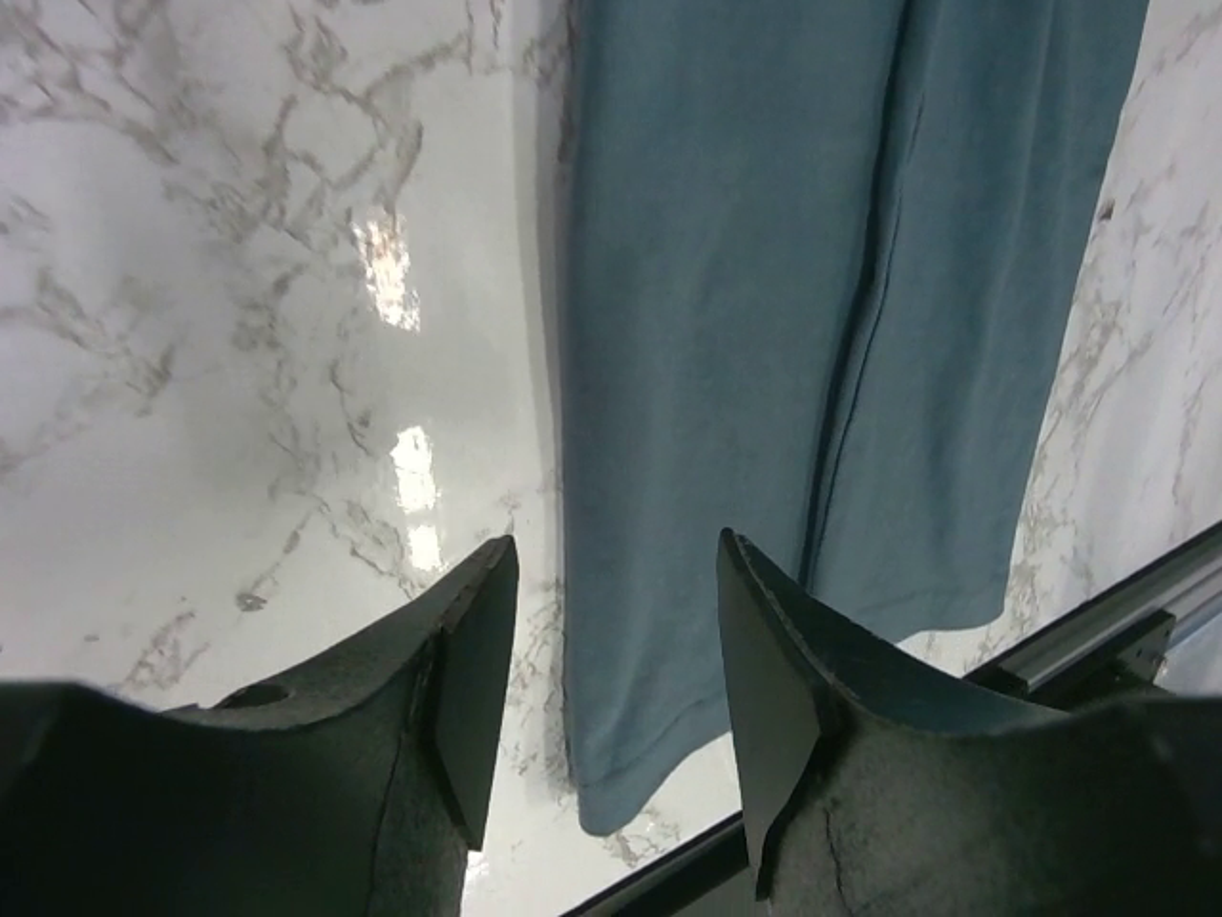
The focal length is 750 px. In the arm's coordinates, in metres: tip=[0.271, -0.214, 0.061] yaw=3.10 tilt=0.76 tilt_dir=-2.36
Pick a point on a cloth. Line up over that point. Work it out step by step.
Cloth: at (833, 199)
Going straight down, the gripper lands at: (504, 476)
Offset right in the image ≈ 0.103 m
Offset up in the image ≈ 0.066 m
Image right, in the arm's axes = (cos(yaw), sin(yaw)) = (cos(3.10), sin(3.10)) = (-0.999, 0.042)
Image up, in the arm's axes = (-sin(yaw), cos(yaw)) = (-0.042, -0.999)
Move = offset right * image right + offset up * image up = 0.103 * (-0.999, 0.042) + 0.066 * (-0.042, -0.999) = (-0.106, -0.062) m
New position = tip + move = (0.271, -0.214) + (-0.106, -0.062) = (0.165, -0.276) m
Distance to move = sqrt((-0.106)^2 + (-0.062)^2) = 0.123 m
Already lined up (within 0.02 m)? 0.123 >= 0.02, so no
